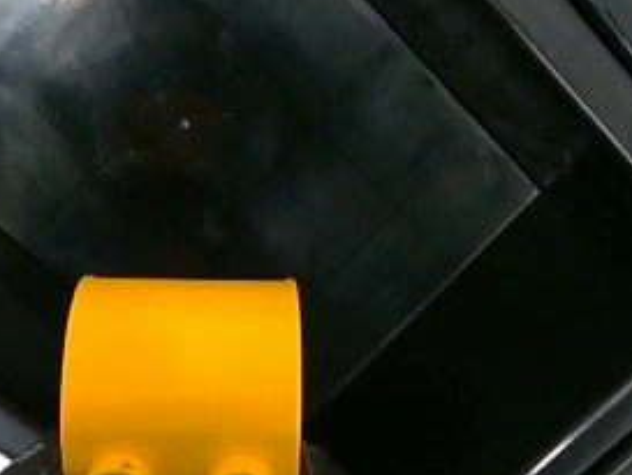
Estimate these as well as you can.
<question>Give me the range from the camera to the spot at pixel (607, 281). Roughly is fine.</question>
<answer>20 cm</answer>
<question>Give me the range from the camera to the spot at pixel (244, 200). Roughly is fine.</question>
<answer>23 cm</answer>
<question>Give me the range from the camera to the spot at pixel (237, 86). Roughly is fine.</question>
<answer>22 cm</answer>
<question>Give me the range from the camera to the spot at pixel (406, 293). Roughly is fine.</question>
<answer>24 cm</answer>
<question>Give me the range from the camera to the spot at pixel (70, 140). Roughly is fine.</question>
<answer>21 cm</answer>
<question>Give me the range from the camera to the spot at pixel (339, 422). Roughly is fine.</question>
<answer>24 cm</answer>
